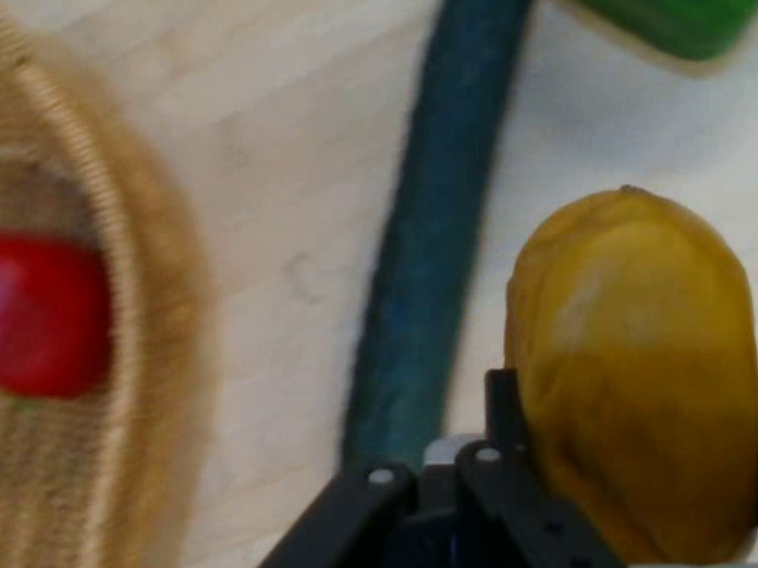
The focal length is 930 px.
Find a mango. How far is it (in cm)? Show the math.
Position in the image: (639, 375)
Edge pixels: (518, 390), (757, 366)
Span in pixels = sqrt((757 - 518)^2 + (390 - 366)^2) = 240 px
Physical span: about 3.9 cm
Distance = focal length * physical span / span in pixels = 930 * 3.9 / 240 = 15.1 cm
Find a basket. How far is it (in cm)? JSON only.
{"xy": [131, 350], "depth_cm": 31.2}
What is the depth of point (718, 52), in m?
0.320
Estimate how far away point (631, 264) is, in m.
0.153
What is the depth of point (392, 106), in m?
0.374
